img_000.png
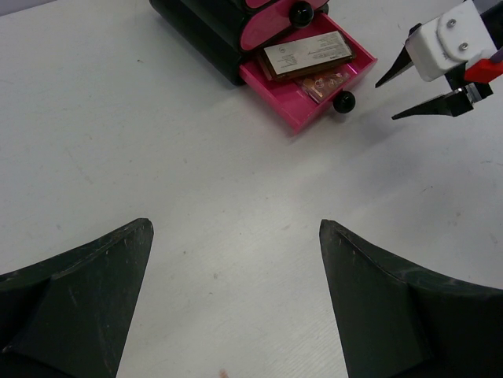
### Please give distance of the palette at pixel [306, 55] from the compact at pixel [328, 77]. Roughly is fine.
2in

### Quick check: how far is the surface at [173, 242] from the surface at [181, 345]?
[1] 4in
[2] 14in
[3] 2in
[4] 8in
1

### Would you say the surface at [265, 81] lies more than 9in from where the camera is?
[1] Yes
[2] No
1

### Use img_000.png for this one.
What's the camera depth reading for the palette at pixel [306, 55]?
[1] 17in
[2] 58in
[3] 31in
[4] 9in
1

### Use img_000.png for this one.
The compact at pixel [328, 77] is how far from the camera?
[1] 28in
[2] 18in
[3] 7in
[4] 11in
2

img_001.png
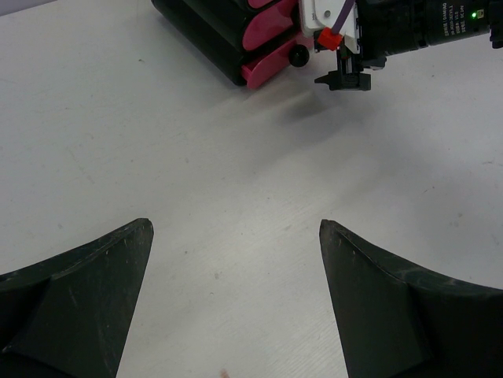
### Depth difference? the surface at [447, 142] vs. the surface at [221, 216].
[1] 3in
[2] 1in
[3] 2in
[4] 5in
1

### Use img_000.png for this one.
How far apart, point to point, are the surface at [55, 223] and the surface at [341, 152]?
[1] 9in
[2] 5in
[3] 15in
3

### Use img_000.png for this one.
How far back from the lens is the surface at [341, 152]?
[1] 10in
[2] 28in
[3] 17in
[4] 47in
3

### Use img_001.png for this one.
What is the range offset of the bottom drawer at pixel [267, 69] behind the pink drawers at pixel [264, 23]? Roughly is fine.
3in

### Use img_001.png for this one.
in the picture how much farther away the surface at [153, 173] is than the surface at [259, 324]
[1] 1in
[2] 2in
2

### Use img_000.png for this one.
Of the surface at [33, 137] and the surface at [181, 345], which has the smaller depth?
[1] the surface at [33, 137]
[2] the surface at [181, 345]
2

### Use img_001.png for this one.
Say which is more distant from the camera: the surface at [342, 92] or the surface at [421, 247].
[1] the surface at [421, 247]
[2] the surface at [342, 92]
2

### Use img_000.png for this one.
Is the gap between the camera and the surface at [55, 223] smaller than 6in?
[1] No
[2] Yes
1

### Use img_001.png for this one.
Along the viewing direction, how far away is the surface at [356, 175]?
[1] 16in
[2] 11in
1

